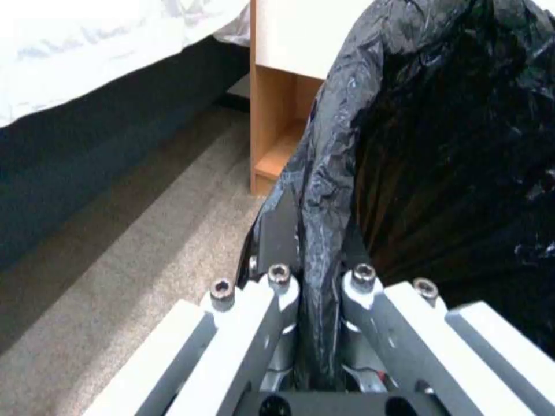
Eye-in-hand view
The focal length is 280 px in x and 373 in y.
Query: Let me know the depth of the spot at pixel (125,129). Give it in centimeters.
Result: 49cm
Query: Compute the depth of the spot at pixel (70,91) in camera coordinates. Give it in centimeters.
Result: 34cm
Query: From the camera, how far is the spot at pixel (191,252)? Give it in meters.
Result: 0.66m
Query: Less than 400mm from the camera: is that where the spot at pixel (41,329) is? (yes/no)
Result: no
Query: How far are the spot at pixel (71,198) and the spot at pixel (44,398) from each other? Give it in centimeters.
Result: 25cm
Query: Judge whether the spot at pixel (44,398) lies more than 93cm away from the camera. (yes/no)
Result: no
